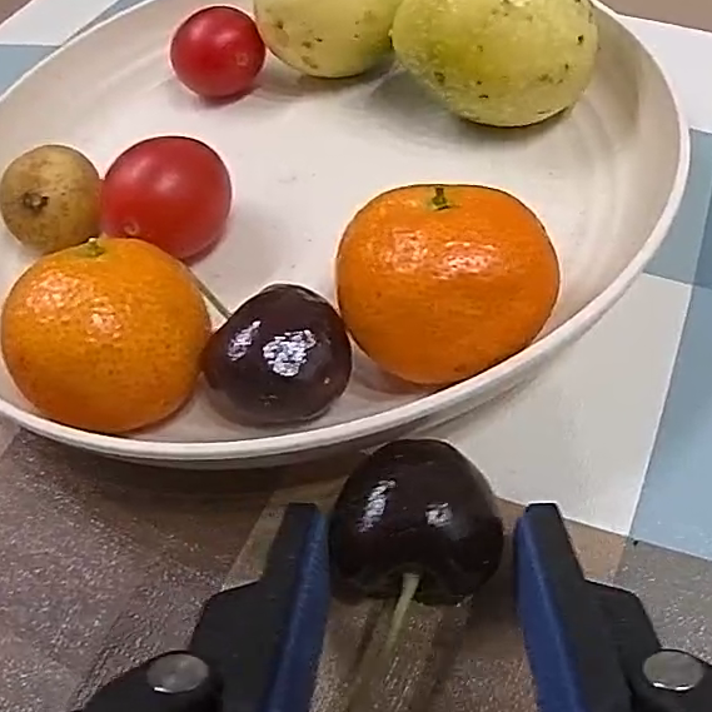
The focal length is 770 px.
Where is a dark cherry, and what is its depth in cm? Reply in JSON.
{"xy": [274, 364], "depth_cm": 15.6}
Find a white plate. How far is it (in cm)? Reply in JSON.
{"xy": [309, 150], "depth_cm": 23.7}
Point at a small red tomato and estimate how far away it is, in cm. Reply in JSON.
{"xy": [164, 195], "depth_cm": 18.9}
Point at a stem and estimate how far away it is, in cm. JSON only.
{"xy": [379, 653], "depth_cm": 13.9}
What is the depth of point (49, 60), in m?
0.243
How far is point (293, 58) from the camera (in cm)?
24.1
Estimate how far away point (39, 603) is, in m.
0.149
